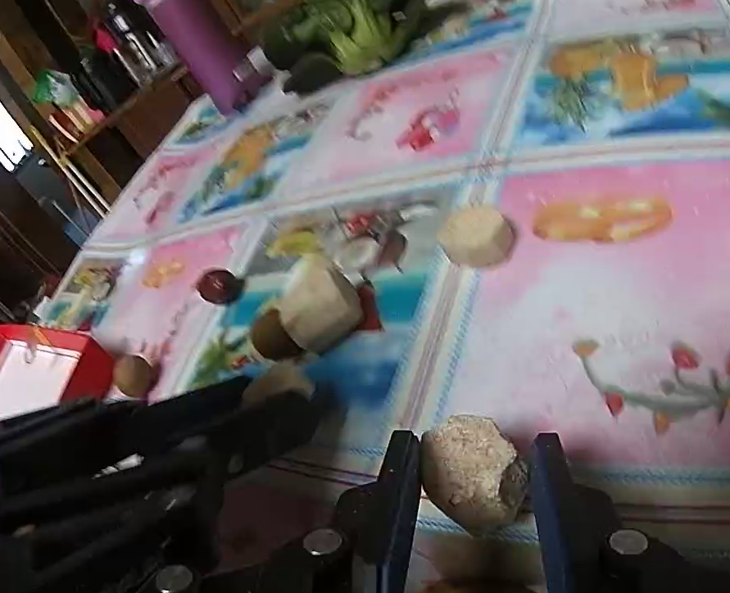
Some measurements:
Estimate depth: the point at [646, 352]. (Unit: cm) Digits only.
13.2
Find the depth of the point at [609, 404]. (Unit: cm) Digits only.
12.9
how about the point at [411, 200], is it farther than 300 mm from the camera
No
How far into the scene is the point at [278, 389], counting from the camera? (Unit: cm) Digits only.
17.2
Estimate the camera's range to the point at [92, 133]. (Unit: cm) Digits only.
169.3
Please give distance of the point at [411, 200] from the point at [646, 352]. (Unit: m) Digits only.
0.138
